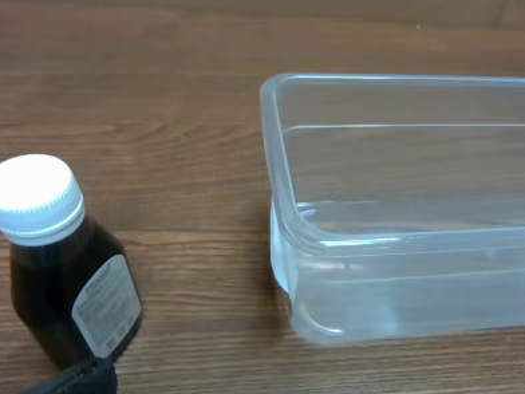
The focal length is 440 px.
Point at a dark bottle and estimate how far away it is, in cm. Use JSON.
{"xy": [74, 295], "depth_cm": 17.6}
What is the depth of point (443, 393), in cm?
23.3
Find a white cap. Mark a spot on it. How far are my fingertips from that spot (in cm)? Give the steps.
Where the fingertips would meet: pixel (317, 384), depth ≈ 9.5 cm
White cap: pixel (32, 201), depth ≈ 14.7 cm
Forward = object depth − fingertip depth = 14.7 − 9.5 = 5.2 cm
Right of the fingertips ≈ -9.7 cm
Down from the fingertips ≈ -4.3 cm
Straight-line distance = √(forward² + right² + down²) = √(5.2² + (-9.7)² + (-4.3)²) = 11.8 cm
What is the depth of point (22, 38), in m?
0.443
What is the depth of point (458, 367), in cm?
24.5
